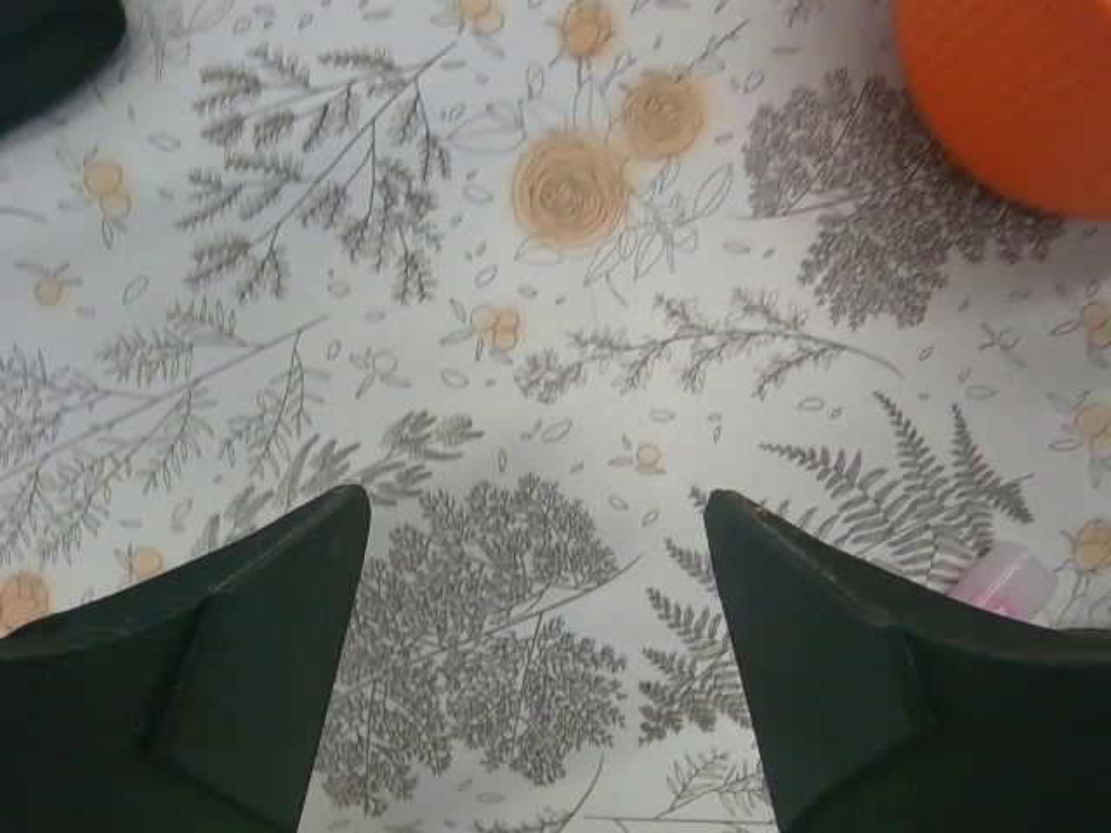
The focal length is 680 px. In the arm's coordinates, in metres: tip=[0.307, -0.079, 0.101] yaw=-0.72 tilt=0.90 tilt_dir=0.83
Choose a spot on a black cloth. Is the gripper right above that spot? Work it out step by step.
Black cloth: at (56, 42)
Where the gripper would land: (530, 482)
Offset right in the image ≈ -0.148 m
Offset up in the image ≈ 0.136 m
Image right, in the arm's axes = (cos(yaw), sin(yaw)) = (cos(-0.72), sin(-0.72)) = (0.752, -0.659)
Image up, in the arm's axes = (-sin(yaw), cos(yaw)) = (0.659, 0.752)
Move = offset right · image right + offset up · image up = -0.148 · (0.752, -0.659) + 0.136 · (0.659, 0.752) = (-0.022, 0.200) m
Target = tip + move = (0.307, -0.079) + (-0.022, 0.200) = (0.285, 0.121) m
Distance to move = √((-0.022)² + 0.200²) = 0.201 m
Lined up (within 0.02 m)? 0.201 ≥ 0.02, so no
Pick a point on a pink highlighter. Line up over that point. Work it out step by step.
Pink highlighter: at (1009, 582)
Where the gripper would land: (530, 482)
Offset right in the image ≈ 0.159 m
Offset up in the image ≈ -0.032 m
Image right, in the arm's axes = (cos(yaw), sin(yaw)) = (cos(-0.72), sin(-0.72)) = (0.752, -0.659)
Image up, in the arm's axes = (-sin(yaw), cos(yaw)) = (0.659, 0.752)
Move = offset right · image right + offset up · image up = 0.159 · (0.752, -0.659) + (-0.032) · (0.659, 0.752) = (0.098, -0.129) m
Target = tip + move = (0.307, -0.079) + (0.098, -0.129) = (0.405, -0.208) m
Distance to move = √(0.098² + (-0.129)²) = 0.162 m
Already lined up (within 0.02 m)? 0.162 ≥ 0.02, so no
